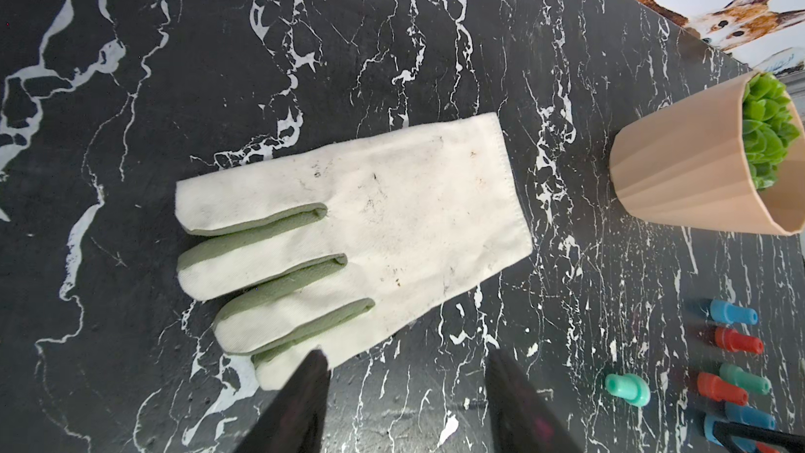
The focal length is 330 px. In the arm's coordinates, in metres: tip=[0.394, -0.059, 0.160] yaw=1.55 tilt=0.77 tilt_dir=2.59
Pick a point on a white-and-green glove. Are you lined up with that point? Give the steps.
White-and-green glove: pixel (383, 220)
Spot straight below the gripper: (319, 300)
Gap right in the image ≈ 0.044 m
Gap up in the image ≈ 0.049 m
Image right, in the arm's axes = (cos(yaw), sin(yaw)) = (cos(1.55), sin(1.55)) = (0.021, 1.000)
Image up, in the arm's axes = (-sin(yaw), cos(yaw)) = (-1.000, 0.021)
Move = gap right × image right + gap up × image up = 0.044 × (0.021, 1.000) + 0.049 × (-1.000, 0.021) = (-0.048, 0.045) m
New position = tip + move = (0.394, -0.059) + (-0.048, 0.045) = (0.346, -0.014) m
Length of the move = √((-0.048)² + 0.045²) = 0.066 m
Lined up (within 0.02 m)? 0.066 ≥ 0.02, so no
